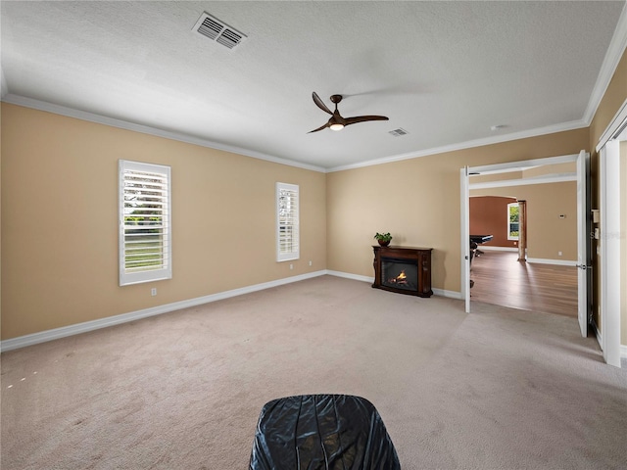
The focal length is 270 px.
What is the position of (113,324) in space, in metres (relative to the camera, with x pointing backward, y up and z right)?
(-3.87, -1.28, -2.86)

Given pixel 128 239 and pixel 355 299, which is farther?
pixel 355 299

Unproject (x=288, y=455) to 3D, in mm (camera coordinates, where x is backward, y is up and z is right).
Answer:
(-1221, -994, -112)

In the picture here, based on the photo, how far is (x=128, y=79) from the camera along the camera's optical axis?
2832mm

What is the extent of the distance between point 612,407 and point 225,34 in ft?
13.8

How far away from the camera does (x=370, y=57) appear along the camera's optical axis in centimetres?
244

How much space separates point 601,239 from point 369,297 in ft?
10.7

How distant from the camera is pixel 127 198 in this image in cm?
399

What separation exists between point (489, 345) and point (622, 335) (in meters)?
1.29

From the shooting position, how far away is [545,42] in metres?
2.27

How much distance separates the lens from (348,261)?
700cm

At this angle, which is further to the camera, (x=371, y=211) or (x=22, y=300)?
(x=371, y=211)

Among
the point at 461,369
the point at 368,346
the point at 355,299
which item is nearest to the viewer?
the point at 461,369

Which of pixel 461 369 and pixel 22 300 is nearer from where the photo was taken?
pixel 461 369

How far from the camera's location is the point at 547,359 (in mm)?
2848

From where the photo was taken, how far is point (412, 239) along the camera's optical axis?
5840 mm

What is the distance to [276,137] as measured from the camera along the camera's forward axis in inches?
186

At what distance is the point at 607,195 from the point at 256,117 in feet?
13.6

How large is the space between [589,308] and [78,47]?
6330 millimetres

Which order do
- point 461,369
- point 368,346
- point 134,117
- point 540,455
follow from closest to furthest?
point 540,455
point 461,369
point 368,346
point 134,117

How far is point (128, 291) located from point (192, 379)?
7.39ft

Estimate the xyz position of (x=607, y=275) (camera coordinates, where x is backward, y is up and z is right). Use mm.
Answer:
(-2785, -418, 3024)

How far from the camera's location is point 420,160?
565cm
